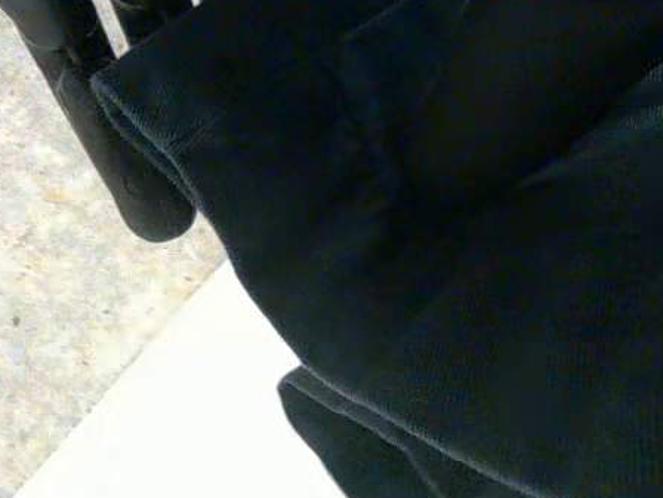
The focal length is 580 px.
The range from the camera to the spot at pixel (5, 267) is 46.9 centimeters.
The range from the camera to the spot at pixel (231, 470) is 26.6 centimeters.
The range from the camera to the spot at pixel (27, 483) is 48.1 centimeters.
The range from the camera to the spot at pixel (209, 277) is 54.6 centimeters.
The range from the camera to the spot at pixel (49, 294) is 48.5 centimeters.
